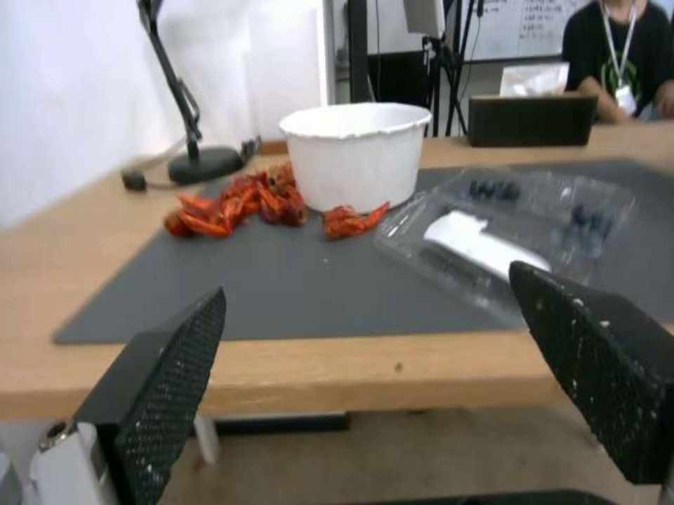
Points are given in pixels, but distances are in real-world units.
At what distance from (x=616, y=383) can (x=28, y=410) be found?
1.182 feet

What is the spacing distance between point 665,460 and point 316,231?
0.393 metres

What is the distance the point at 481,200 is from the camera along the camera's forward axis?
0.477 metres

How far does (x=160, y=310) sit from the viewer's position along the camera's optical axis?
0.331 metres

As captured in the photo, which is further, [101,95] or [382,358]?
[101,95]

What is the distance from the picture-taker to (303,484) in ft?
3.413

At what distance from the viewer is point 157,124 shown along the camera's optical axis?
2.746 ft

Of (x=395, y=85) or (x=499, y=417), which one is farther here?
(x=395, y=85)

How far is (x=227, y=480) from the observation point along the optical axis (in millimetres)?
1064

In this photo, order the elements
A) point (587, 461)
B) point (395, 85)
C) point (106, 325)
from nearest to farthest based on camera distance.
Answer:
point (106, 325) → point (587, 461) → point (395, 85)

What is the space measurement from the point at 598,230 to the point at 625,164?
30.1cm

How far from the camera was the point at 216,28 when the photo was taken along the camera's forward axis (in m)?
0.764

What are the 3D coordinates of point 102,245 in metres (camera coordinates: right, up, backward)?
(-0.316, 0.012, -0.467)

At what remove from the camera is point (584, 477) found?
3.280 ft

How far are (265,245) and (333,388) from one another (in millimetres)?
214

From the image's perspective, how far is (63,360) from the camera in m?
0.288

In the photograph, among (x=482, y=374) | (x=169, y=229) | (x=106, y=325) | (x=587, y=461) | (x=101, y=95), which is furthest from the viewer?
(x=587, y=461)

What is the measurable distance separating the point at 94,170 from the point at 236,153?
444 mm

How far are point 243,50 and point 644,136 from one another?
0.892 metres

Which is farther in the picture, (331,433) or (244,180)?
(331,433)

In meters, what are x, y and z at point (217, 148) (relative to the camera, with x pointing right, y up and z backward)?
(-0.251, 0.179, -0.750)

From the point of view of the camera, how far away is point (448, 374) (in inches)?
9.61

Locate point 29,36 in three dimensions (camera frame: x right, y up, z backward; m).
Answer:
(-0.684, 0.375, -0.770)
